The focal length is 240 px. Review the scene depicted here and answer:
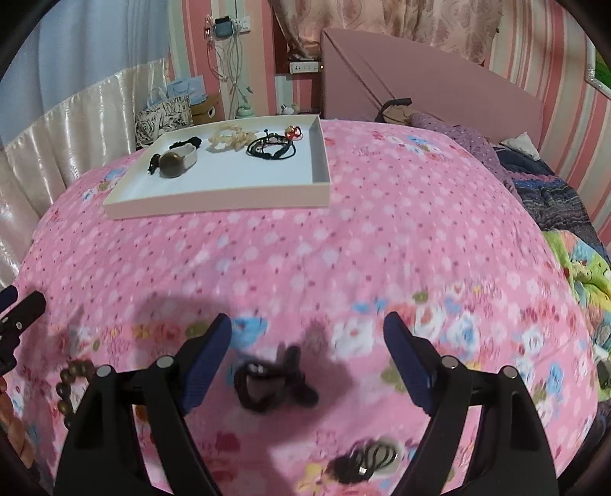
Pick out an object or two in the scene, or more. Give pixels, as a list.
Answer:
- dark hair tie (273, 385)

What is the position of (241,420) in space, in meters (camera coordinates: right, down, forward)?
(-0.046, 0.121, 0.131)

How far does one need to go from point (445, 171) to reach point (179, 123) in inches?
35.12

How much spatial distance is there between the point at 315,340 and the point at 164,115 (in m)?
0.933

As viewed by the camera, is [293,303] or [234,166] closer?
[293,303]

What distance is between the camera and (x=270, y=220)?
0.260 m

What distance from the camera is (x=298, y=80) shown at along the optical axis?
993 mm

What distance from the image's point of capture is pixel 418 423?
12.4 centimetres

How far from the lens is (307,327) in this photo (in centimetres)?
18.1

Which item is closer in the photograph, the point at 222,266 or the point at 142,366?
the point at 142,366

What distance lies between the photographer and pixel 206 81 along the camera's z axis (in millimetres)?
903

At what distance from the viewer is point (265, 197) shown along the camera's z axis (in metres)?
0.256

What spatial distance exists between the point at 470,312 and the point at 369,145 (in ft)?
0.979

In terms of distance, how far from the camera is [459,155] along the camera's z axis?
0.379 metres

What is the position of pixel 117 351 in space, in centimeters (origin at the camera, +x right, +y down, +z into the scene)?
(-17.9, 9.6, 15.4)

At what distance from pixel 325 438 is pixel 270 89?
52.35 inches

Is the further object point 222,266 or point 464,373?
point 222,266

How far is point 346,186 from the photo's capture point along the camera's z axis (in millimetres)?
295
